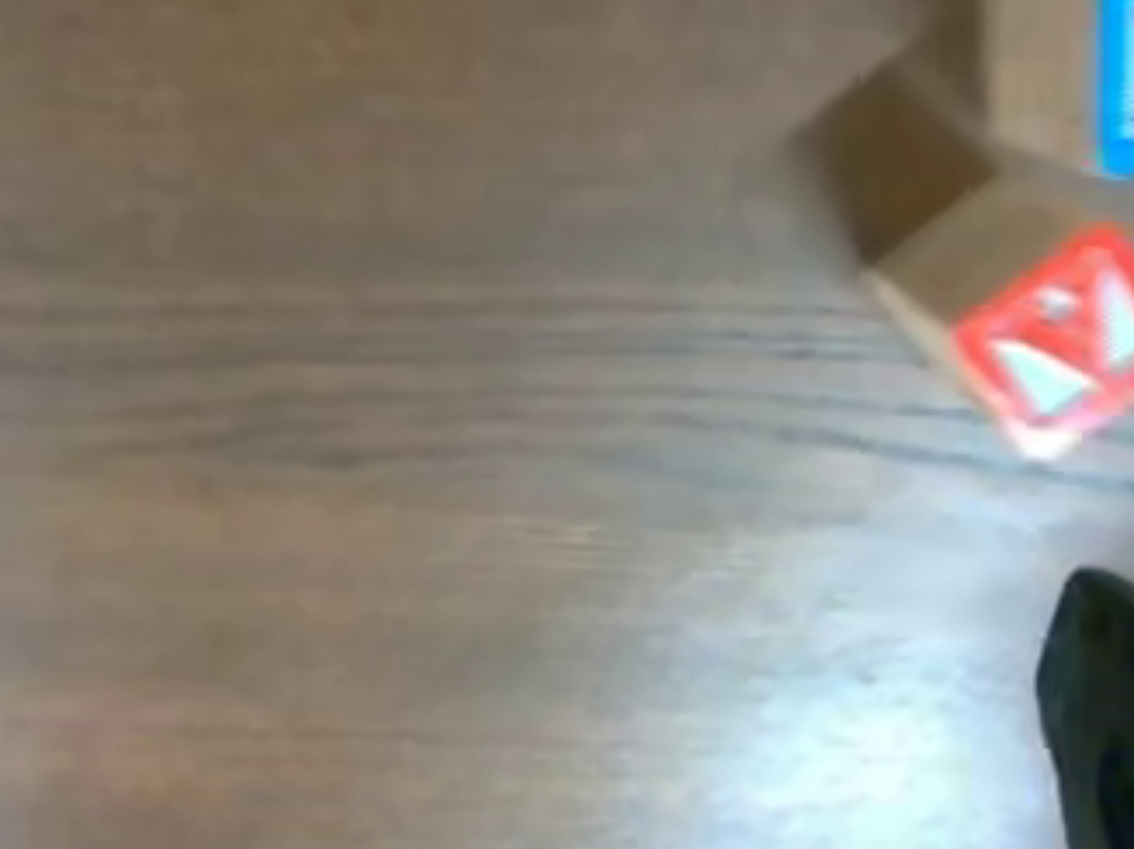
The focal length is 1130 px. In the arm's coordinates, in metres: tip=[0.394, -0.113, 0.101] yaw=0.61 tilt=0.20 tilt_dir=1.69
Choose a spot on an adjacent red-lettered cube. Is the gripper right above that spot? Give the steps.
Adjacent red-lettered cube: pixel (1076, 334)
Spot straight below the gripper: (353, 285)
Offset right in the picture ≈ 0.113 m
Offset up in the picture ≈ 0.000 m
Picture right, in the arm's axes = (cos(yaw), sin(yaw)) = (cos(0.61), sin(0.61)) = (0.820, 0.573)
Picture up, in the arm's axes = (-sin(yaw), cos(yaw)) = (-0.573, 0.820)
Move = offset right · picture right + offset up · picture up = 0.113 · (0.820, 0.573) + 0.000 · (-0.573, 0.820) = (0.093, 0.065) m
New position = tip + move = (0.394, -0.113) + (0.093, 0.065) = (0.487, -0.048) m
Distance to move = √(0.093² + 0.065²) = 0.113 m
Lined up (within 0.02 m)? 0.113 ≥ 0.02, so no
